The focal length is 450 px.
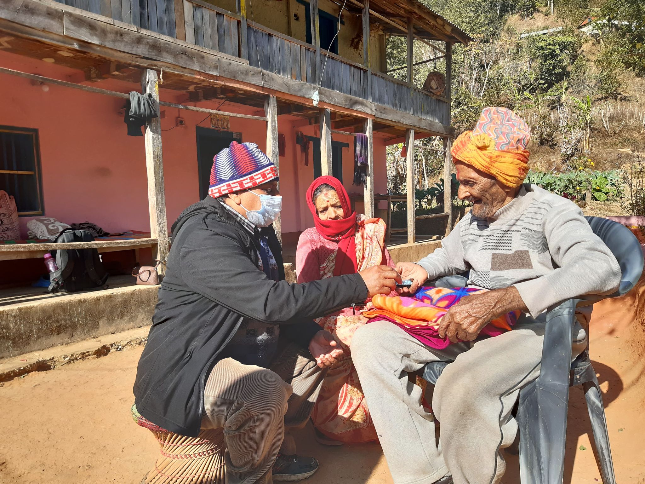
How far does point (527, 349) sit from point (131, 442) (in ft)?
8.31

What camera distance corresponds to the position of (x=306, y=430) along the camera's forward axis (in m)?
3.02

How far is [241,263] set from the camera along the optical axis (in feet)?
6.64

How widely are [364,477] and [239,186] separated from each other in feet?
5.70

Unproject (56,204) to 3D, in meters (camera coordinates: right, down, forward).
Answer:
(-3.99, -0.57, 6.68)

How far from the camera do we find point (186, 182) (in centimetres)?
852

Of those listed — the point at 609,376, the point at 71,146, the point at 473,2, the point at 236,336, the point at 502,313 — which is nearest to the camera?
the point at 502,313

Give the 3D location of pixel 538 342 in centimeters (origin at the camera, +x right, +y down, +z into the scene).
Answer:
(97, 45, 200)

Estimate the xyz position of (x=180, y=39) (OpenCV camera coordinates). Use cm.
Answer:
(-192, -273, 600)

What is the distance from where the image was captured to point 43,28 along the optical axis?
4645 millimetres

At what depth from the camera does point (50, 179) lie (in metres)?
6.59

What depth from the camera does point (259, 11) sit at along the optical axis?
29.9ft

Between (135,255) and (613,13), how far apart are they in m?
16.5

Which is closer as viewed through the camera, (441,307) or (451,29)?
(441,307)

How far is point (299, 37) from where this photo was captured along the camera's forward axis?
33.5 ft

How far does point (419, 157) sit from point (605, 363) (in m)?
22.0

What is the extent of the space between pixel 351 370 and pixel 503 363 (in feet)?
3.78

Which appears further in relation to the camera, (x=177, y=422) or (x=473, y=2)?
(x=473, y=2)

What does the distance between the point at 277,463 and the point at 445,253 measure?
5.14ft

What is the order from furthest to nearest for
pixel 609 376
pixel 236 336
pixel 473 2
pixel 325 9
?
pixel 473 2
pixel 325 9
pixel 609 376
pixel 236 336

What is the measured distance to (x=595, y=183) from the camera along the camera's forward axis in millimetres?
16203

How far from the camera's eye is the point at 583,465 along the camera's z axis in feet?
8.06
